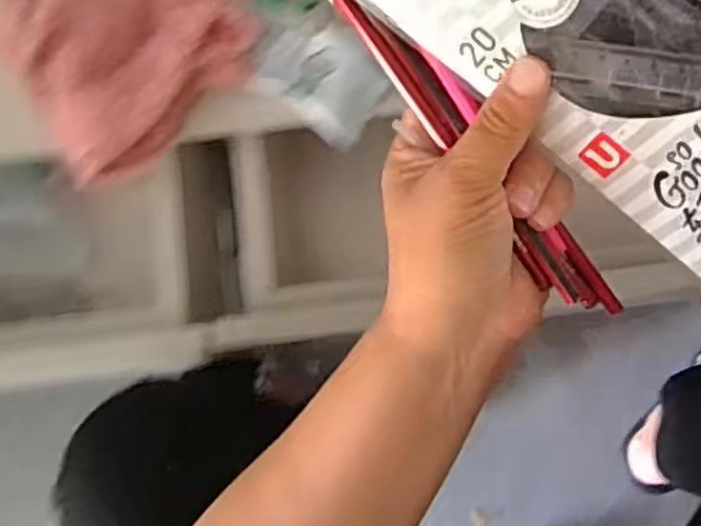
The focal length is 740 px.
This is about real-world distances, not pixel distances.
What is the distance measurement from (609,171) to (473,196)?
61mm

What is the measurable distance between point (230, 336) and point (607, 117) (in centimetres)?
31.3

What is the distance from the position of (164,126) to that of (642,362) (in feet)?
2.576

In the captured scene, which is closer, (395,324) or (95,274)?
(395,324)

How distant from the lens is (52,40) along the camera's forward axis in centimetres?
48.7

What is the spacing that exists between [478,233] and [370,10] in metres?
0.097

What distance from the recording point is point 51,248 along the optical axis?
0.669 m

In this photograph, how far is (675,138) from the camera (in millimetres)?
268

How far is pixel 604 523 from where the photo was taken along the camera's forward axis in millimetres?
780

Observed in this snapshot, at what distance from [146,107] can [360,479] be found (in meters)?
0.282

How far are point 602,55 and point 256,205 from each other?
1.067ft

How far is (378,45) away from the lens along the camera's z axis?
29.6 cm

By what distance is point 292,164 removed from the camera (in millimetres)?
629

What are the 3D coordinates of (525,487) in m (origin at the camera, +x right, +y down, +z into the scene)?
(0.207, 0.262, 0.842)

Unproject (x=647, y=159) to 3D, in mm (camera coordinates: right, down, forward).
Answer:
(118, -41, 277)

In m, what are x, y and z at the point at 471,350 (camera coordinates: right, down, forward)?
(0.050, 0.035, 0.293)

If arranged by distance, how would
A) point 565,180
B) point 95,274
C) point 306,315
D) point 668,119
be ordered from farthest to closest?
point 95,274 > point 306,315 > point 565,180 > point 668,119

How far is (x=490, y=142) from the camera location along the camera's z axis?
0.896 feet

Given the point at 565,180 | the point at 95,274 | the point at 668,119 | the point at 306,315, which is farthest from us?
the point at 95,274

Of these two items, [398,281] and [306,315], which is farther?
[306,315]

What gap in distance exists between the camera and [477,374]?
299mm

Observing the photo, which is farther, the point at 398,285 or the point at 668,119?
the point at 398,285

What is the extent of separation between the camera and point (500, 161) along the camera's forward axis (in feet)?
0.895
